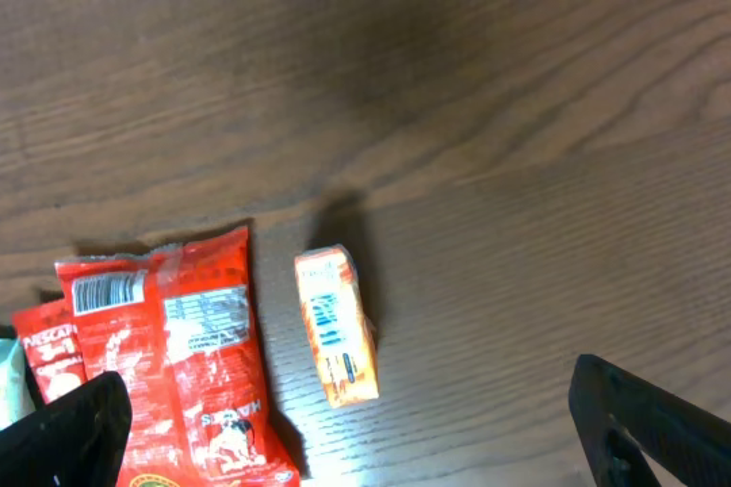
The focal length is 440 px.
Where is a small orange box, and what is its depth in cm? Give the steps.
Position in the image: (337, 325)
Opposite edges: (317, 249), (358, 402)
Size in the image = sqrt((358 - 317)^2 + (402 - 249)^2) = 158 px
Physical size ≈ 7.7 cm
Depth = focal length * physical size / size in the image = 440 * 7.7 / 158 = 21.4 cm
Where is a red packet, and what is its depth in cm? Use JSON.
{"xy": [175, 364], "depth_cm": 23.1}
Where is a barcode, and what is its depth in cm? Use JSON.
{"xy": [110, 290], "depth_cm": 23.6}
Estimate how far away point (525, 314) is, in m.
0.254
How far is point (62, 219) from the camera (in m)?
0.264
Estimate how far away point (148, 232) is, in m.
0.262
